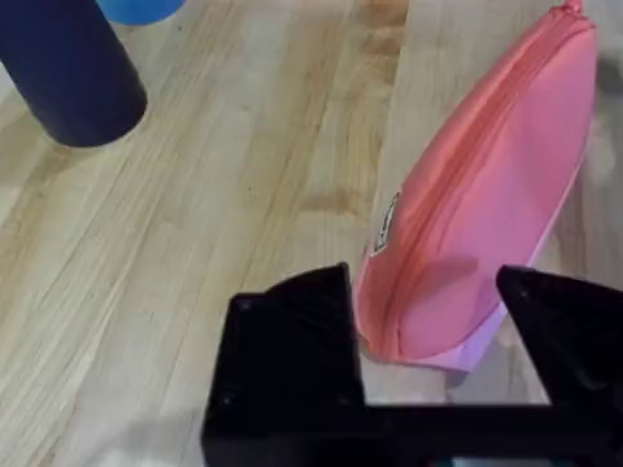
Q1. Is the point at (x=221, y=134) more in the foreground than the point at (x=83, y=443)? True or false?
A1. false

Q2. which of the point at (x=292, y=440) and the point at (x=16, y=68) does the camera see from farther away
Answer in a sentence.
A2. The point at (x=16, y=68), it's more distant.

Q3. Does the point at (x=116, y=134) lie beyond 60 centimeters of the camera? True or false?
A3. false

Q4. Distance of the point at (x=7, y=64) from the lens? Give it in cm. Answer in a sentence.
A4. I'd estimate 28.2 centimeters.

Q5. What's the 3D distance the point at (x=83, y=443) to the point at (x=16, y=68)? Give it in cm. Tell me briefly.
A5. approx 21.6 centimeters

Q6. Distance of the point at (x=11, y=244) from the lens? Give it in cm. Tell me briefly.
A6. 29.7 centimeters, roughly.

